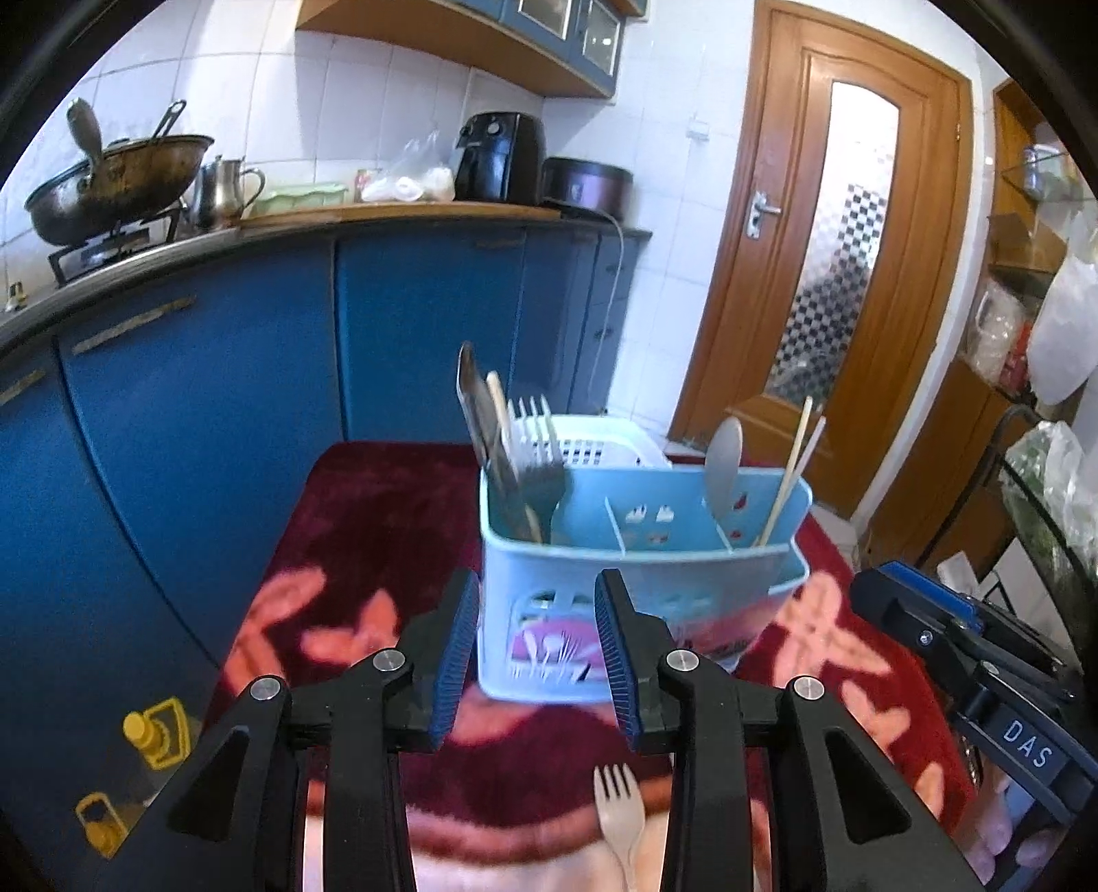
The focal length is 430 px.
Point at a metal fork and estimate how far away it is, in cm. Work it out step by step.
Location: (539, 462)
Edges: (517, 474), (563, 462)
Size in the image = sqrt((563 - 517)^2 + (474 - 462)^2) = 48 px
Real size: about 2.4 cm
Depth = focal length * real size / size in the image = 430 * 2.4 / 48 = 21.5 cm
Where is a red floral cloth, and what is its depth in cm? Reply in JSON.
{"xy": [383, 525], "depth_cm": 35.1}
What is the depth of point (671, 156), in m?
1.16
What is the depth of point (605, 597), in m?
0.10
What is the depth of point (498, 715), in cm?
22.8
